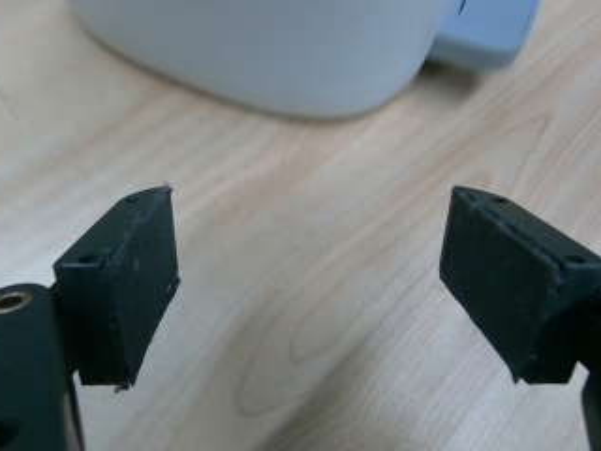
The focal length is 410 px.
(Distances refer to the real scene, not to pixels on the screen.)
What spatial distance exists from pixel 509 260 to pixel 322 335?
0.066 meters

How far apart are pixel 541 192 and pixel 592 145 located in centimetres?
3.9

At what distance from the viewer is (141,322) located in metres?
0.080

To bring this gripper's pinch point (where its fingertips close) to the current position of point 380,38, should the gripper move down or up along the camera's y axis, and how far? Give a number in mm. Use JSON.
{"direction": "up", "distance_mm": 67}

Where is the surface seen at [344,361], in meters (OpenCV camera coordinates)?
(0.014, 0.042, 0.127)

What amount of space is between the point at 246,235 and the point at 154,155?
0.169 feet

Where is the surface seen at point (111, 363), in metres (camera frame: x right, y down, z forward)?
(-0.034, 0.025, 0.073)

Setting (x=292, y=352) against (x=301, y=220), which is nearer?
(x=292, y=352)

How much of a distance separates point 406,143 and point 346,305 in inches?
2.99

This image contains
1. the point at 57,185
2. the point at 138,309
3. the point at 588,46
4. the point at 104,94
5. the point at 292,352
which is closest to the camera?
the point at 138,309

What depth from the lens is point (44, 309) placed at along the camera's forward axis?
64 mm

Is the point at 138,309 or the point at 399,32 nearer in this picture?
the point at 138,309

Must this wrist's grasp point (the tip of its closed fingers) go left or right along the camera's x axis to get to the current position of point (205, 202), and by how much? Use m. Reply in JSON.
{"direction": "left", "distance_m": 0.040}

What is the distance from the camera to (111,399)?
0.116m

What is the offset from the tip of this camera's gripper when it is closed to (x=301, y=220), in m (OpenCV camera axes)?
(-0.004, -0.004, 0.039)

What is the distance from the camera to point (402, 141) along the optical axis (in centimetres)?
17.2

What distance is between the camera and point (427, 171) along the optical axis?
16.6cm

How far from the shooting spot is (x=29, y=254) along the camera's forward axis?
0.442ft

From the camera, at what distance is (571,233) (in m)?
0.157

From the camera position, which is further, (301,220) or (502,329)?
(301,220)

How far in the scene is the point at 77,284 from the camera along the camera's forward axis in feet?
0.222

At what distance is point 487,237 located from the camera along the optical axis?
0.293 ft

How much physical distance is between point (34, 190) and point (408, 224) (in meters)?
0.140

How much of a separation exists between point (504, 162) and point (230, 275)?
0.121 m

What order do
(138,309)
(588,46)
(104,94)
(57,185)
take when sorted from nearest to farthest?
(138,309)
(57,185)
(104,94)
(588,46)

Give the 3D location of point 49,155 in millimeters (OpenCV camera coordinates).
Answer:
(-98, -28, 154)

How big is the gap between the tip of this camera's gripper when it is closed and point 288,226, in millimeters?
38
